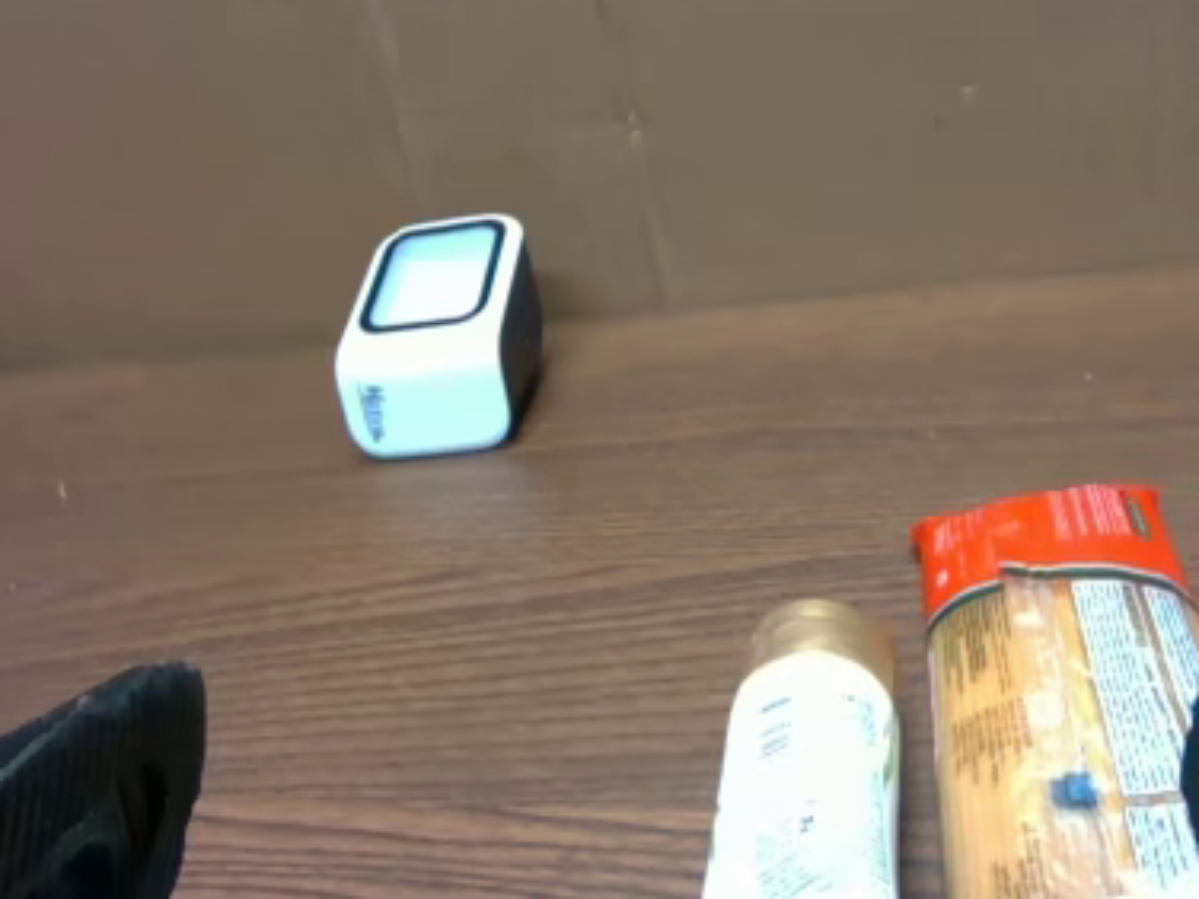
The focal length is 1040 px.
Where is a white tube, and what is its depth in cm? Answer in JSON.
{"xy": [801, 865], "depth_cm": 23.7}
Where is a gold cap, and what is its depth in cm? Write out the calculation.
Location: (814, 623)
Opposite edges: (758, 627), (890, 652)
Size in the image = sqrt((890 - 758)**2 + (652 - 627)**2) = 134 px
Physical size ~ 3.9 cm
Distance from the camera = focal length * physical size / size in the image = 1040 * 3.9 / 134 = 30.3 cm
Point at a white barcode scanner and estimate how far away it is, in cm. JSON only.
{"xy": [438, 352], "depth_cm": 52.4}
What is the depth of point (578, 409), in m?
0.564
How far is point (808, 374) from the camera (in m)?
0.551
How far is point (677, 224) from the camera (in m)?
0.643
